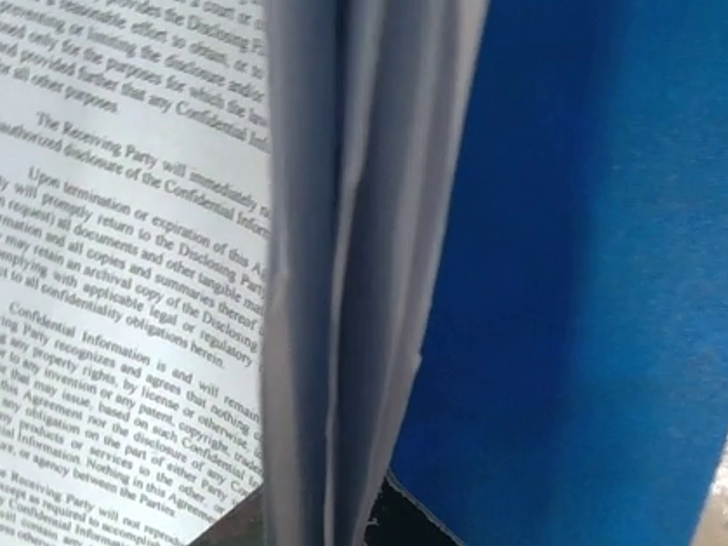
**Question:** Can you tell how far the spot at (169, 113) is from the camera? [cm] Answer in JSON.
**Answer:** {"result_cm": 17}

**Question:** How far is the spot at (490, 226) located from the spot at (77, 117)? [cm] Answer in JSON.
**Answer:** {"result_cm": 10}

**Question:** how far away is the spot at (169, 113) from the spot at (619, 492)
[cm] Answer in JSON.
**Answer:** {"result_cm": 13}

